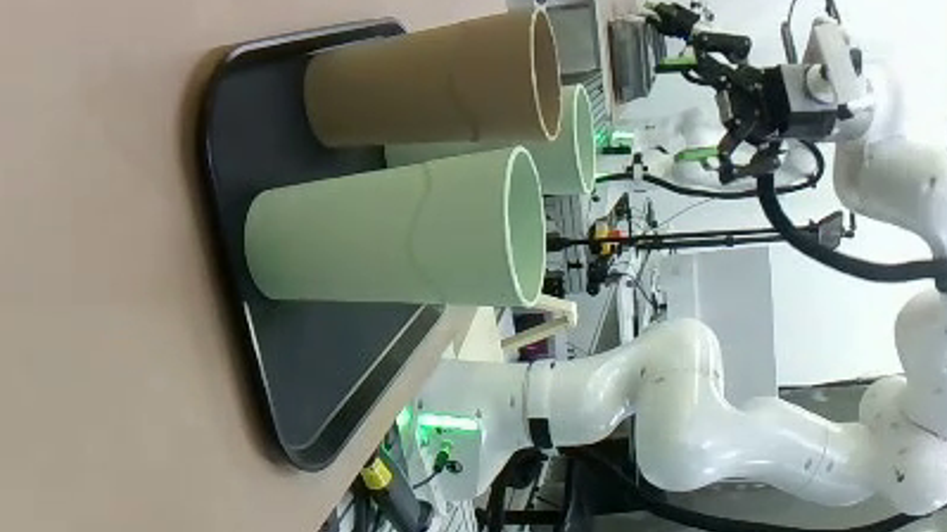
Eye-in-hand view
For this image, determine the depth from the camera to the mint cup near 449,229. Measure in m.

0.416 meters

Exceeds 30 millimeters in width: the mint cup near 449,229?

yes

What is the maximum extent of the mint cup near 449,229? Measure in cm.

16.6 centimeters

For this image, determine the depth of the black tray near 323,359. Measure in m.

0.595 meters

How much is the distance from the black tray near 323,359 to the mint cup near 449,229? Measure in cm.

21.8 centimeters

